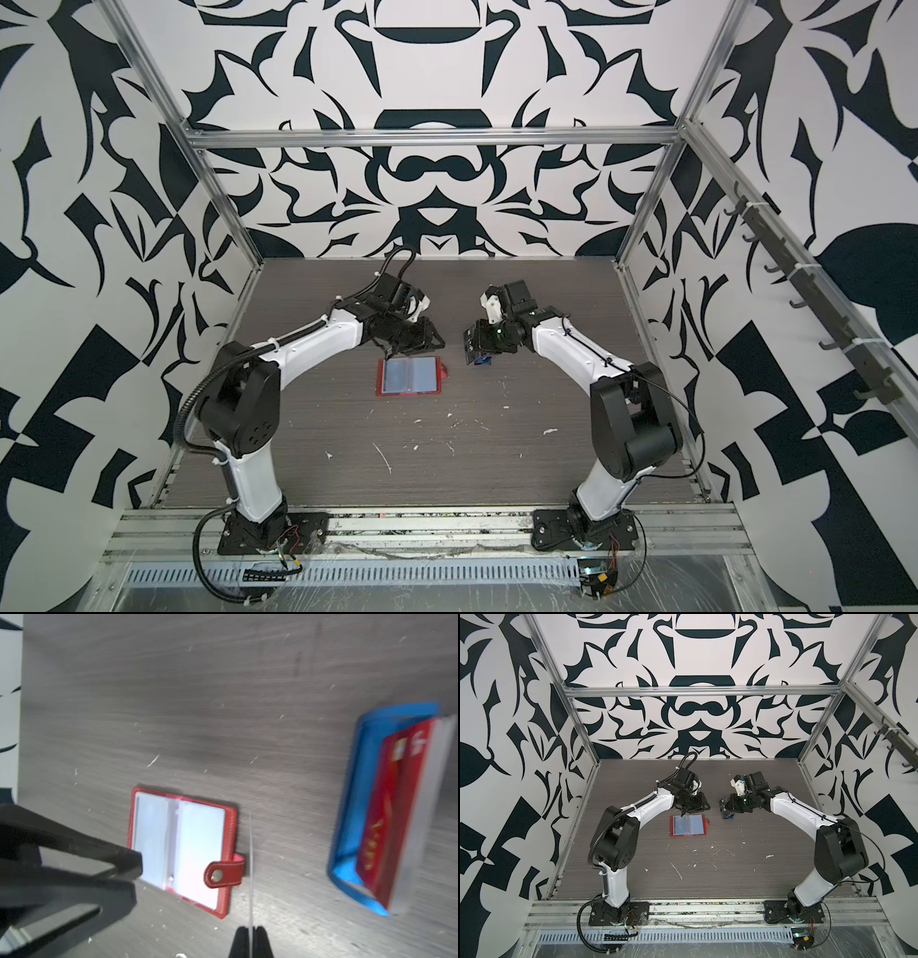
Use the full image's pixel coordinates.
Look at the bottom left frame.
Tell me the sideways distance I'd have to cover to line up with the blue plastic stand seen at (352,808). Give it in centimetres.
6.4 right
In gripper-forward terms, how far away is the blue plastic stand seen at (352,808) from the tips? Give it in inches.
3.3
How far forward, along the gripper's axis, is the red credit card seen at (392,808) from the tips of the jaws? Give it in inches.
1.8
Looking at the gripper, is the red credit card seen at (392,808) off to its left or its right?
right
